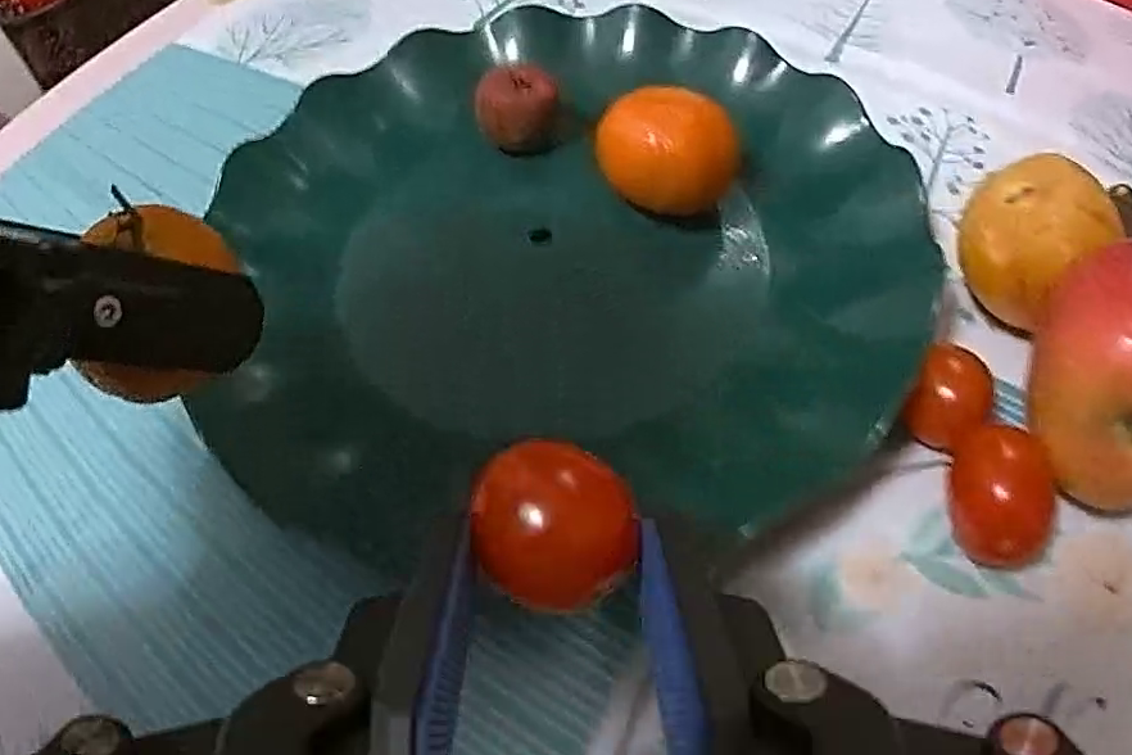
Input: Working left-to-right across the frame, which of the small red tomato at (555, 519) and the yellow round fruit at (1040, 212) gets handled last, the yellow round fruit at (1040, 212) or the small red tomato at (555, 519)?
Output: the yellow round fruit
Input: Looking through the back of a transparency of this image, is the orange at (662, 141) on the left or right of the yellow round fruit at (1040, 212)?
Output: right
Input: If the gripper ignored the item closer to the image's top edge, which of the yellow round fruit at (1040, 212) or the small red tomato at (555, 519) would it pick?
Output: the small red tomato
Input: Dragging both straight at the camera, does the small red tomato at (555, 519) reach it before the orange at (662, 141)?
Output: yes
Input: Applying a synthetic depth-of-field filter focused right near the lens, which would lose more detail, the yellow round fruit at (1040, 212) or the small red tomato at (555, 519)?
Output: the yellow round fruit
